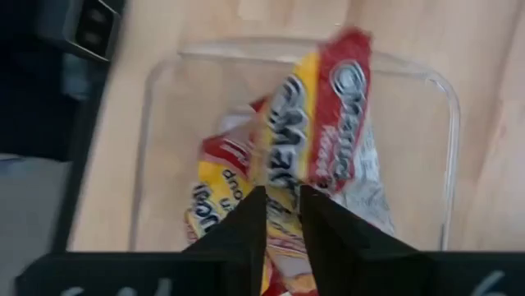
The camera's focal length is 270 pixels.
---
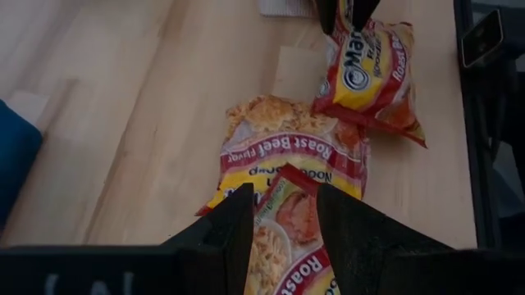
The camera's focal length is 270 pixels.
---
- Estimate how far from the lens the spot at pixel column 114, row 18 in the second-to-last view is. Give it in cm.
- 23.4 cm
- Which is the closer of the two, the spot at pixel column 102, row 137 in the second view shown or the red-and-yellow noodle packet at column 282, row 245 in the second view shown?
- The red-and-yellow noodle packet at column 282, row 245 in the second view shown
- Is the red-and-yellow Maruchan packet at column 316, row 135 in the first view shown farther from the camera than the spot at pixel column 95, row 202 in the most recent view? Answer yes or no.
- No
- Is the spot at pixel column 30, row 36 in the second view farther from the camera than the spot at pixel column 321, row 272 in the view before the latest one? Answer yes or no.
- Yes
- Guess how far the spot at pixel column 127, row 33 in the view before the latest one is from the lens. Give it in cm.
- 24.5 cm
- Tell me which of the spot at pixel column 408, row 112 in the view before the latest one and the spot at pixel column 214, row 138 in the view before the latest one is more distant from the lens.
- The spot at pixel column 408, row 112 in the view before the latest one
